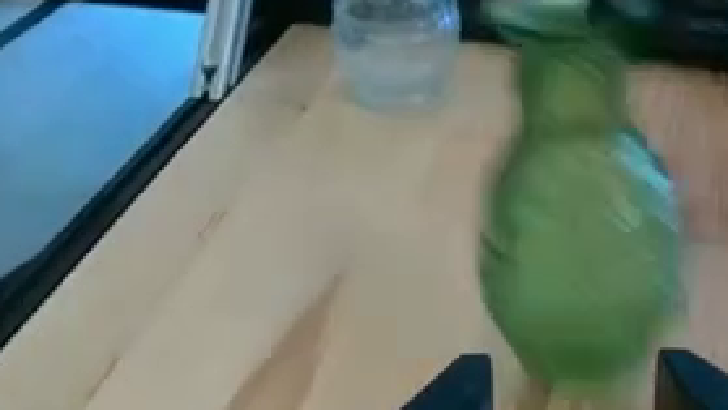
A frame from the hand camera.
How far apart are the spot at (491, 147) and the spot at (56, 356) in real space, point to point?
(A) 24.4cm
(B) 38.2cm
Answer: (A)
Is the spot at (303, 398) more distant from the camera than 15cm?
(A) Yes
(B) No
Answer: (A)
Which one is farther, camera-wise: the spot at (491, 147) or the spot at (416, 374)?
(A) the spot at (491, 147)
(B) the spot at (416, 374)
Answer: (A)
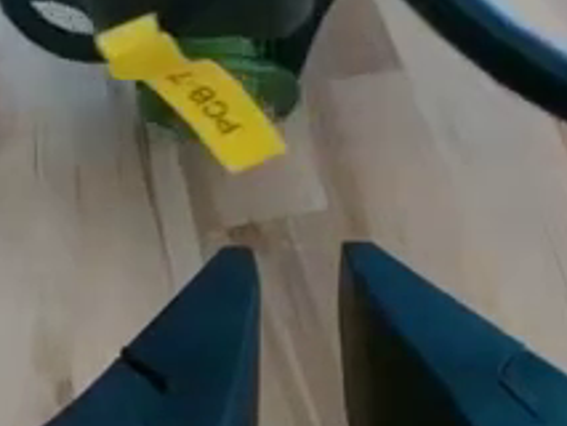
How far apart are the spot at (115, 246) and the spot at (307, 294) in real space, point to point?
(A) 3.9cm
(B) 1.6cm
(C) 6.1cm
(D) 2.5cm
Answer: (C)
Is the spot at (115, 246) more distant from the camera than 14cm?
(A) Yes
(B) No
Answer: (A)
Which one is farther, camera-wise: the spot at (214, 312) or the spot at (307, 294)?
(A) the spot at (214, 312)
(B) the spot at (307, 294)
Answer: (B)
